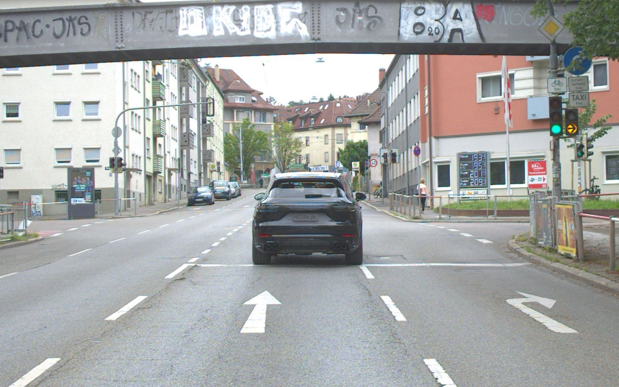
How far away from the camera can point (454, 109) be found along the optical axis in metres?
64.4

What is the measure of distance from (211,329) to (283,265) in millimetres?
9817

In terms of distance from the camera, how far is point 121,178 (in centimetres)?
7304

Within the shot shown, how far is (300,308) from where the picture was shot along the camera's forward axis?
15.3 metres

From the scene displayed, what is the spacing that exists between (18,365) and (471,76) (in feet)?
179

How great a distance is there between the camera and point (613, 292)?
694 inches

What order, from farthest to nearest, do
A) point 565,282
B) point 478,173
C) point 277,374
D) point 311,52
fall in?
point 478,173 > point 311,52 > point 565,282 > point 277,374

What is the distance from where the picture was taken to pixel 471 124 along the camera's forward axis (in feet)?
209

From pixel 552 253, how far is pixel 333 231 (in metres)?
4.41

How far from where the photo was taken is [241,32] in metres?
32.6

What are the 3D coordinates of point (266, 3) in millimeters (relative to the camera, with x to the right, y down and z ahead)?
(-1084, -4786, 32571)

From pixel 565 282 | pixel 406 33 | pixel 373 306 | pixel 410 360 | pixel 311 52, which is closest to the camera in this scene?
pixel 410 360

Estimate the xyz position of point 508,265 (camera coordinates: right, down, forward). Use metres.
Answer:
(3.57, 1.28, 22.92)

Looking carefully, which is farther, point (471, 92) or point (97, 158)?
point (97, 158)

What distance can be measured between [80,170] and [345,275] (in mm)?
54275

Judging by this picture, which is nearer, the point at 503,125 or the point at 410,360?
the point at 410,360

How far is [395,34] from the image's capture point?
3249cm

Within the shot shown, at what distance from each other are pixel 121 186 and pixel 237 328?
60.7 m

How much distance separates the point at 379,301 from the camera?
1633 cm

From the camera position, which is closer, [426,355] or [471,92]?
[426,355]

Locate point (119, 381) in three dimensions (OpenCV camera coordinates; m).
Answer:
(-1.45, 1.42, 9.78)

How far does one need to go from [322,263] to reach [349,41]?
1025 centimetres

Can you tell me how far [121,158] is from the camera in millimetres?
73065
